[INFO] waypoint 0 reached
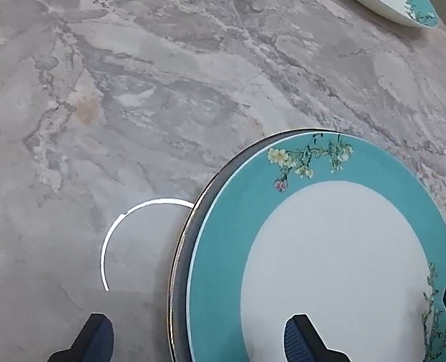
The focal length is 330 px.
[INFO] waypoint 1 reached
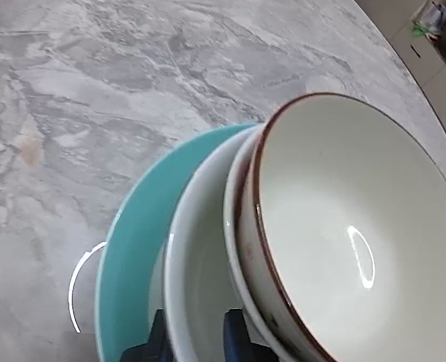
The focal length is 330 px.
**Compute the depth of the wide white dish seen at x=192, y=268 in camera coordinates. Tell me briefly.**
Roughly 0.103 meters from the viewpoint.

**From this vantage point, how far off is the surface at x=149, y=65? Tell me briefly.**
Roughly 0.254 meters from the viewpoint.

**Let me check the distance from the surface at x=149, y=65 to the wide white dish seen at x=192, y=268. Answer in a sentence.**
My estimate is 0.200 meters.

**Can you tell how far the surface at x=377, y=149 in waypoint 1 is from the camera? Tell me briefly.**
Roughly 0.141 meters.

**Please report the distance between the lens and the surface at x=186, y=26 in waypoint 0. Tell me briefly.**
Around 0.224 meters.

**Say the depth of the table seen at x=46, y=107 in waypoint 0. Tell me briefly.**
0.170 meters, roughly.

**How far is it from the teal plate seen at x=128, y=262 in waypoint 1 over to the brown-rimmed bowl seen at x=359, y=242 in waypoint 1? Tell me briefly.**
Looks like 0.104 meters.

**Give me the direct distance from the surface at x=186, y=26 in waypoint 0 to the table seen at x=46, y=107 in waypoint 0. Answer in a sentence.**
That's roughly 0.114 meters.

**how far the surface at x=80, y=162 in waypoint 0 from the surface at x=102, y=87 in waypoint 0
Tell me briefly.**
Just about 0.051 meters.

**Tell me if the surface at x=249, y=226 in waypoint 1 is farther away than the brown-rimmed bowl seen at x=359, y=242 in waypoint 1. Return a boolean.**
False

